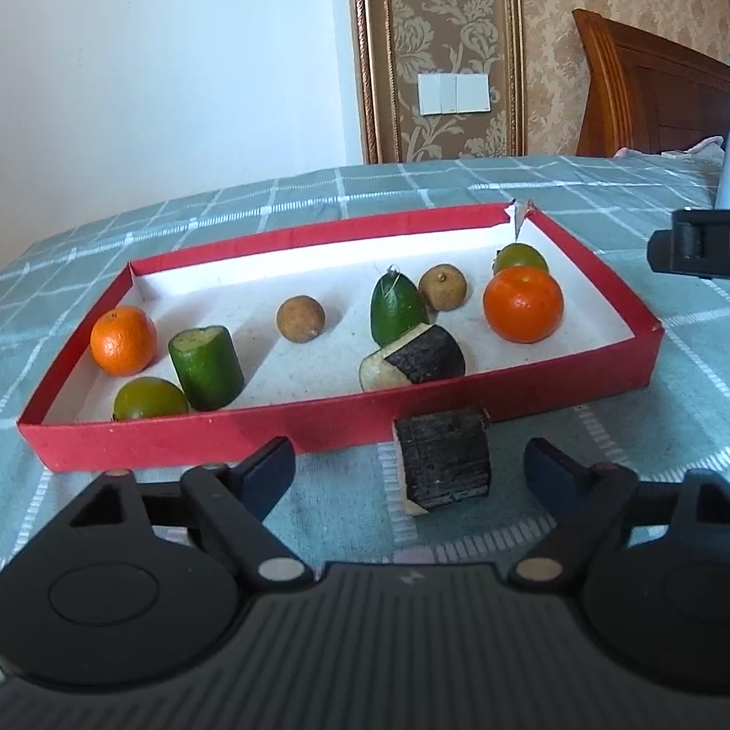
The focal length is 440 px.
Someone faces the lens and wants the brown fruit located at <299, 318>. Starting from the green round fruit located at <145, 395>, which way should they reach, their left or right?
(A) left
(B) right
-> A
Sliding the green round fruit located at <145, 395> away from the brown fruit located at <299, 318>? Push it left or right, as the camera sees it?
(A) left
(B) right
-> A
